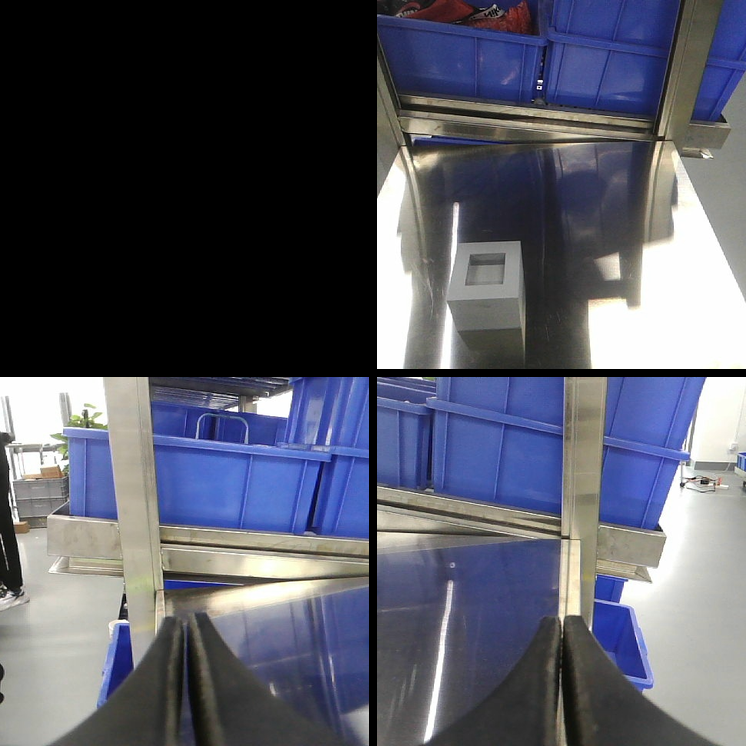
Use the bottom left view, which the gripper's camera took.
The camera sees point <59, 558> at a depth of twenty-seven inches.
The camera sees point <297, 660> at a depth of seventeen inches.
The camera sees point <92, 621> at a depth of eighty-six inches.
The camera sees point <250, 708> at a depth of three inches.
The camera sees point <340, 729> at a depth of thirteen inches.
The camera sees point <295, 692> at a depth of fifteen inches.
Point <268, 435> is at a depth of forty-five inches.
